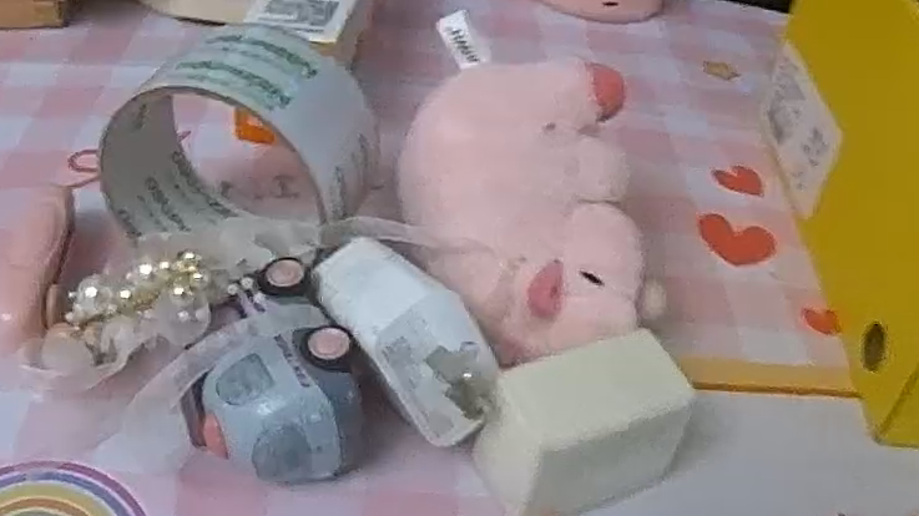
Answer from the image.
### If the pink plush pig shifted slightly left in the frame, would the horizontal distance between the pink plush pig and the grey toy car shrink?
yes

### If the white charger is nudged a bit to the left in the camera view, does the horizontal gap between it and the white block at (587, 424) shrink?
no

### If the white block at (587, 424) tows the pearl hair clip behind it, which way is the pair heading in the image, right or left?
right

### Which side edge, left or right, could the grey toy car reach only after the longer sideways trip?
right

